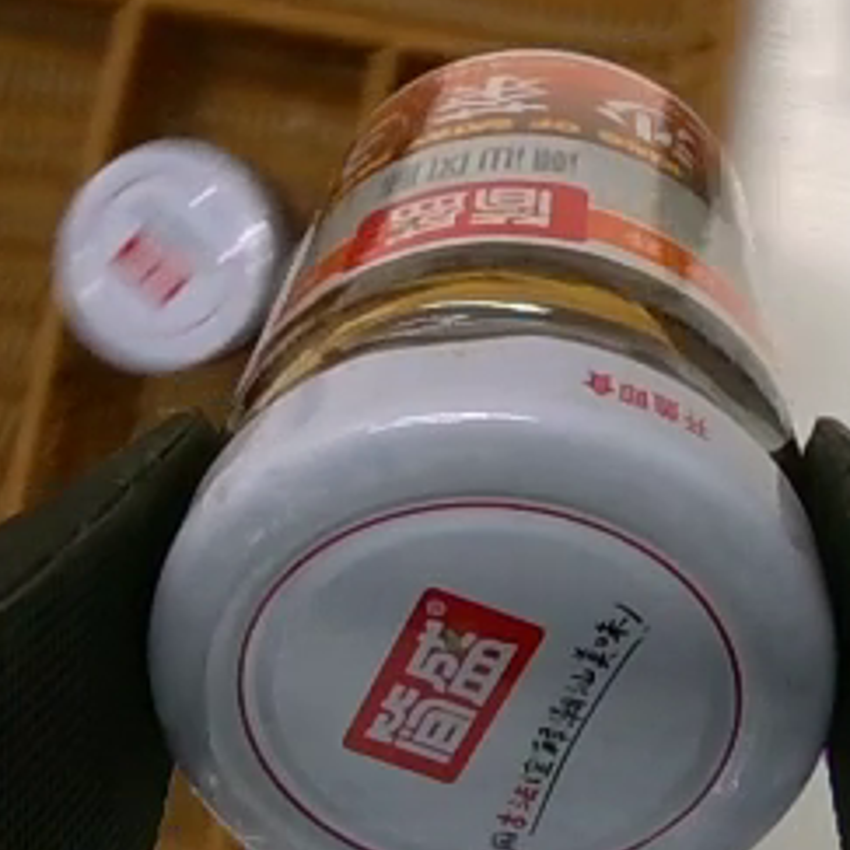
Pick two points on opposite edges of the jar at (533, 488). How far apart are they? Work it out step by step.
Actual size: about 5.5 cm
Opposite edges: (167, 565), (787, 436)
Size in the image = sqrt((787 - 167)^2 + (565 - 436)^2) = 633 px
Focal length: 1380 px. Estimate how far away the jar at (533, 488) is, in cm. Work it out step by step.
Depth = focal length * actual size / size in the image = 1380 * 5.5 / 633 = 12.0 cm
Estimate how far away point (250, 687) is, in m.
0.118
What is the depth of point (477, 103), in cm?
16.7
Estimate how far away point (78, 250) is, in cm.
37.9
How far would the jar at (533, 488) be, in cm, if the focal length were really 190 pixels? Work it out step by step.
Depth = focal length * actual size / size in the image = 190 * 5.5 / 633 = 1.7 cm
